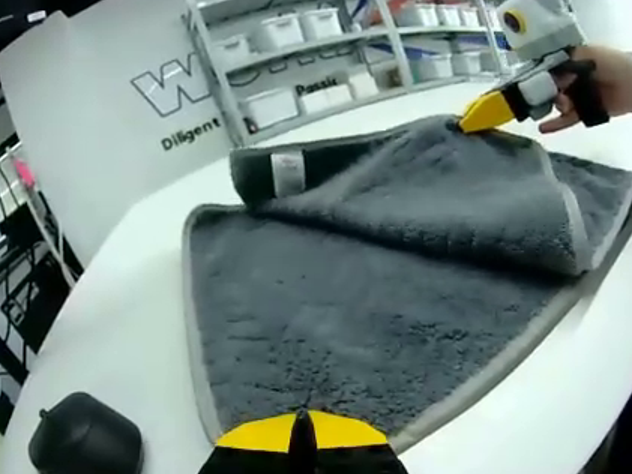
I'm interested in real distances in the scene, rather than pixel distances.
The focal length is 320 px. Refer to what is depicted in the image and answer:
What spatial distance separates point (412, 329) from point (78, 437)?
0.550 feet

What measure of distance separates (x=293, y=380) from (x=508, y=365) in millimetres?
93

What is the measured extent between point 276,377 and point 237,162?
0.731 feet

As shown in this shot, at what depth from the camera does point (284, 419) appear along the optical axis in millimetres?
94

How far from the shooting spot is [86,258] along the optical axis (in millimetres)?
2245

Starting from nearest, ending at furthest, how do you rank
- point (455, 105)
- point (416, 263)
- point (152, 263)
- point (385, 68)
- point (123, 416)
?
1. point (123, 416)
2. point (416, 263)
3. point (152, 263)
4. point (455, 105)
5. point (385, 68)

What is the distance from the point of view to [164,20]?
207.1 cm

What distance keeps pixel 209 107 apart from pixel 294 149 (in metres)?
2.59

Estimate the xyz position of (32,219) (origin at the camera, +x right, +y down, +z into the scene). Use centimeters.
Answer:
(-230.2, -23.1, 184.3)

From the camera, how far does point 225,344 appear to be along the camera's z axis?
0.16 meters

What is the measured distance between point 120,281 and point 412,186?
0.34m

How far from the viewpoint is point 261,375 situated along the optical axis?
0.447 feet

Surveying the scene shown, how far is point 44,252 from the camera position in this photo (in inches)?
71.66

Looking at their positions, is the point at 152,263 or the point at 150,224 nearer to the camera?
the point at 152,263

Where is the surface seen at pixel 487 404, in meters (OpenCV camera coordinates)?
(0.067, 0.061, 0.096)

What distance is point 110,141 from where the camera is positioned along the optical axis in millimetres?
2162

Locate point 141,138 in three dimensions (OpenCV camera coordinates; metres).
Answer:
(-1.427, -0.864, 2.299)

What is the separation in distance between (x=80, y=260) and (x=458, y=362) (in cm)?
295.8

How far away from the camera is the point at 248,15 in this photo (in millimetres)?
2299

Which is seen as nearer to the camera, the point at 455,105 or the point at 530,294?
the point at 530,294

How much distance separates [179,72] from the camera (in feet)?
7.51

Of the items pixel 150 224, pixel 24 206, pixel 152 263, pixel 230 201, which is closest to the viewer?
pixel 152 263

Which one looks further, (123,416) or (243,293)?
(243,293)
